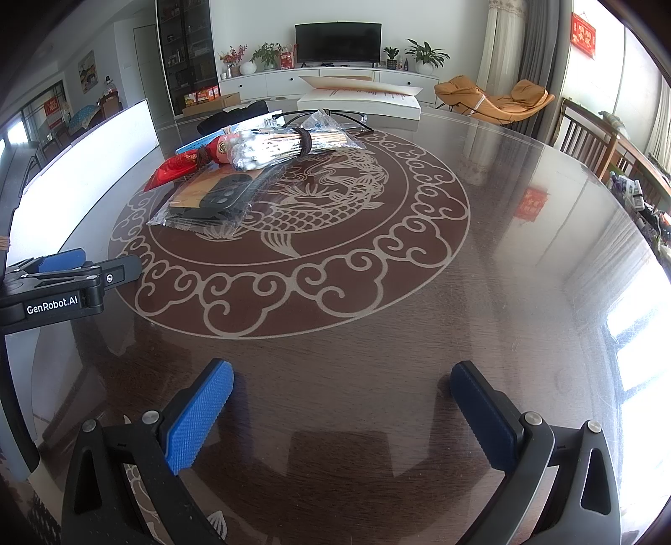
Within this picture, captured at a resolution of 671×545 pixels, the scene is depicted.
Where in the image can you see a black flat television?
(338, 42)

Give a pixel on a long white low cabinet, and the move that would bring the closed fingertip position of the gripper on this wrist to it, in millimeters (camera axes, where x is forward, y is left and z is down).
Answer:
(269, 82), offset (1914, 749, -2215)

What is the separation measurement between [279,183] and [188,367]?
6.63 inches

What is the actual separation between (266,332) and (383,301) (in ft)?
0.21

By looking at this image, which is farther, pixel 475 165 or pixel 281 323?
pixel 475 165

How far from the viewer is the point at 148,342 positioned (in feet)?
0.39

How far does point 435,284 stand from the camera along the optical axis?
146mm

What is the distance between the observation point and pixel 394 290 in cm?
14.3

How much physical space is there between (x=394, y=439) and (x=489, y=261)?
13.1cm

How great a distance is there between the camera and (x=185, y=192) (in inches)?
7.52

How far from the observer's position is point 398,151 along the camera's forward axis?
25.9 cm

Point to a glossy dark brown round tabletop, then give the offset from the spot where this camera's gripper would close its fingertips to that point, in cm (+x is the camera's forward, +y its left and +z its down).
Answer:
(524,319), offset (0.0, -11.4, -1.6)

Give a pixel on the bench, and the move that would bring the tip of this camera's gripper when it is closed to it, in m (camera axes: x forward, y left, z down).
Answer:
(503, 294), offset (0.012, -0.104, -0.032)

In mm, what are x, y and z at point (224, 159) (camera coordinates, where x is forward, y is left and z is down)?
(209, 110, -122)

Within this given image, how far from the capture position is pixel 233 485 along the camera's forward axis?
80 millimetres

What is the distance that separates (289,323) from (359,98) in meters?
0.40

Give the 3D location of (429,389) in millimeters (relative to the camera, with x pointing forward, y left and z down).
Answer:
(109, -42, 48)

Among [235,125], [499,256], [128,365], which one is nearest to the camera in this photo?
[128,365]

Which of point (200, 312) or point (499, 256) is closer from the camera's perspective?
point (200, 312)

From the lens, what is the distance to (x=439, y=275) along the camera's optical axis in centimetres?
15.0

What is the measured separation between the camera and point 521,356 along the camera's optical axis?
0.379 ft
